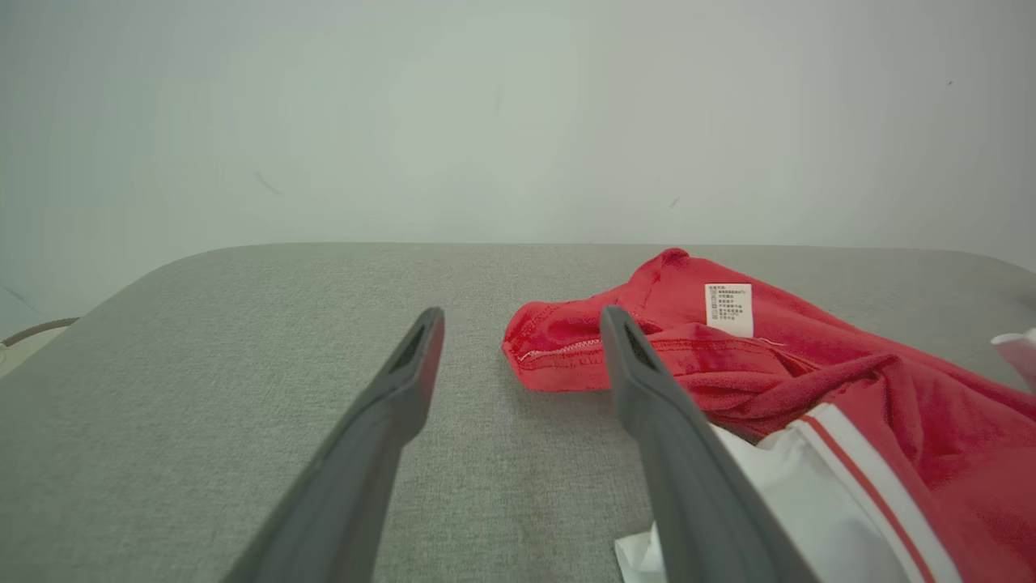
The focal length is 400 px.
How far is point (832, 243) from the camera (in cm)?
60.0
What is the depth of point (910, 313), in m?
0.30
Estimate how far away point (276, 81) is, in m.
0.46
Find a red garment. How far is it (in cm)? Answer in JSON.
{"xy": [786, 371], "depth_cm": 19.8}
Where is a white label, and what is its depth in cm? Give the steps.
Pixel: (724, 318)
Endpoints: (706, 311), (751, 310)
Size in pixels = √((751 - 706)² + (311 - 310)²) = 45 px
Actual size ≈ 2.6 cm
Distance = focal length · actual size / size in pixels = 400 · 2.6 / 45 = 23.1 cm
